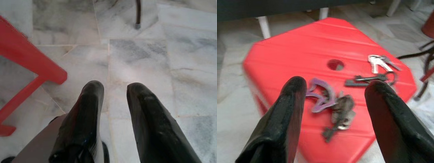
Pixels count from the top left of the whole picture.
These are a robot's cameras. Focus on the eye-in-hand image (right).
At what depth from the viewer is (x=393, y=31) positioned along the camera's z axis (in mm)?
1149

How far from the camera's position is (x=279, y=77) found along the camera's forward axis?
8.80 inches

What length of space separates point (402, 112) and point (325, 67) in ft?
0.634

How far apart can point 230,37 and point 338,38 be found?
0.852 m

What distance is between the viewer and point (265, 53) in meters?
0.248

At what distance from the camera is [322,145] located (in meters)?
0.177

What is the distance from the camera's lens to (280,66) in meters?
0.236

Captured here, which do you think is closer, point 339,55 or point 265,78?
point 265,78

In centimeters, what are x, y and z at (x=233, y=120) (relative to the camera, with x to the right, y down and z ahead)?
(-40.5, 17.0, 57.8)

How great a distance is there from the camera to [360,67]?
0.263 m

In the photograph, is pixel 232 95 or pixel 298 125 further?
pixel 232 95

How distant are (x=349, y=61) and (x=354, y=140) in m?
0.145

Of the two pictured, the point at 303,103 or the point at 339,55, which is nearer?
the point at 303,103

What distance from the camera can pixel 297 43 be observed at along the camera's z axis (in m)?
0.274

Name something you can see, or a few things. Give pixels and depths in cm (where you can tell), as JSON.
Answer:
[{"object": "ring", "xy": [395, 78]}, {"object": "purple clip", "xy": [320, 96], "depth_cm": 20.0}]

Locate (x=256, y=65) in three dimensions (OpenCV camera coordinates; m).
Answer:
(-0.122, -0.027, 0.233)

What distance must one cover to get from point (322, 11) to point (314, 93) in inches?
32.93

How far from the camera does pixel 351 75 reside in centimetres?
24.7
